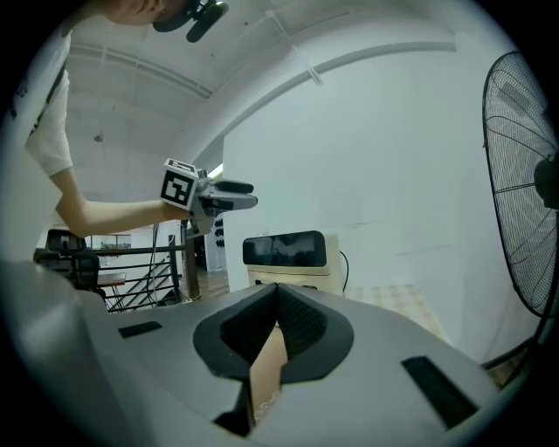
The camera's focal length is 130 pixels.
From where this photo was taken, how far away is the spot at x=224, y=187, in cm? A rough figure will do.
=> roughly 28 centimeters
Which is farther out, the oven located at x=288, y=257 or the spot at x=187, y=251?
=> the spot at x=187, y=251
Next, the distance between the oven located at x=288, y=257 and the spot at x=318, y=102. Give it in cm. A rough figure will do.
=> roughly 90 centimeters
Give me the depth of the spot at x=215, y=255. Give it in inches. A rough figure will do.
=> roughly 161 inches
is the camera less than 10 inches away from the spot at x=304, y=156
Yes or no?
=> no
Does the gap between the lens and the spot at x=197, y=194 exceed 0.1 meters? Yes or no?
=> yes
